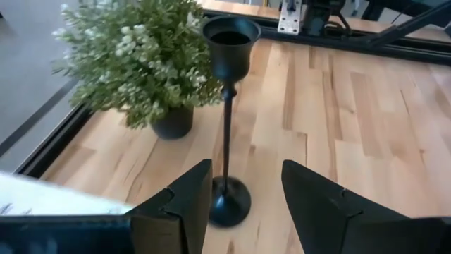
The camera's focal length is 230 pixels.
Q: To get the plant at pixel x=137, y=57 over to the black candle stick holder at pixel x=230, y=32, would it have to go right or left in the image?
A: right
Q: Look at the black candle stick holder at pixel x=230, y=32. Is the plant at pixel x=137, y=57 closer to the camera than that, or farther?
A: farther
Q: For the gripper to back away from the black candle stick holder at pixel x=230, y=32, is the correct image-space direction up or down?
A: down
